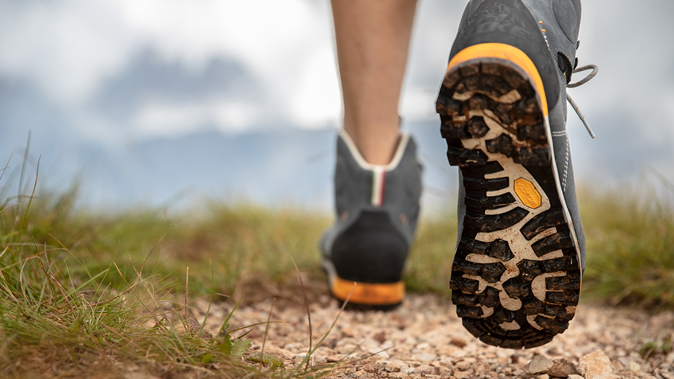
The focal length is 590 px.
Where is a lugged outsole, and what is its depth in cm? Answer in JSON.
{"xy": [506, 203], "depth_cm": 46.8}
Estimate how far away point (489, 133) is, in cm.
44.3
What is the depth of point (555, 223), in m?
0.467
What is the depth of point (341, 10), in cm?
63.4
